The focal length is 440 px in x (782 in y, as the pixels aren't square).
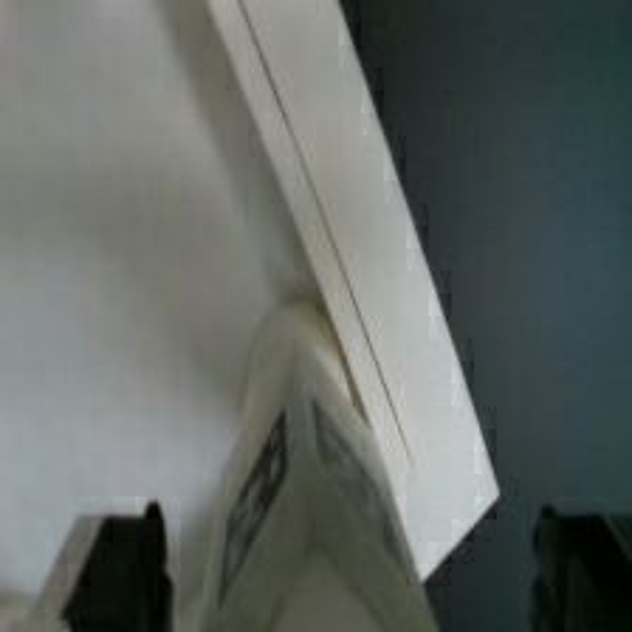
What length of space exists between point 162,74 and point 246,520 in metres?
0.087

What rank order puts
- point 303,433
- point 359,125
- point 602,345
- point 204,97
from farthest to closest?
1. point 602,345
2. point 204,97
3. point 359,125
4. point 303,433

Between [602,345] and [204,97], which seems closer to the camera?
[204,97]

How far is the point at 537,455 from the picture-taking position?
0.171 m

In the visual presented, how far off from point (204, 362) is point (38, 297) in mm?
53

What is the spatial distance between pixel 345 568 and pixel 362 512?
19 millimetres

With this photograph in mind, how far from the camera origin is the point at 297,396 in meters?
0.096

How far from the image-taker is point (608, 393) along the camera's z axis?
0.558ft

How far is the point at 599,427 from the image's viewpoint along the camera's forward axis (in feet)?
0.565

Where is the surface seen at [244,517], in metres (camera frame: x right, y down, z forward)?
(-0.015, 0.023, 0.089)

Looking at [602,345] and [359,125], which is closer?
[359,125]

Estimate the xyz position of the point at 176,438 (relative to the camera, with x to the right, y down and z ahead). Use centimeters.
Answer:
(-5.0, 2.5, 15.4)

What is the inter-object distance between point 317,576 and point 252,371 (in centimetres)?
8.4

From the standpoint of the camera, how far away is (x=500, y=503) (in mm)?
173

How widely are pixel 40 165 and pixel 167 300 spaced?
4.3 cm

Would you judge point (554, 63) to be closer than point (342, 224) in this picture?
No

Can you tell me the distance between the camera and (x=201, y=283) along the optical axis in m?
0.147

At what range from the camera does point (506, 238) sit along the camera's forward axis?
0.156 m

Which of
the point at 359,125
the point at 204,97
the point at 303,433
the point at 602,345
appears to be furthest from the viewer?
the point at 602,345

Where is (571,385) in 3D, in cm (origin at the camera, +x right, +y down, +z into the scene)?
(9.4, 1.6, 16.8)

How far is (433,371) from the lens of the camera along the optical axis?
0.129m

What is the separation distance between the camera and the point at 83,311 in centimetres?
14.4

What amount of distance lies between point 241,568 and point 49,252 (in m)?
0.101
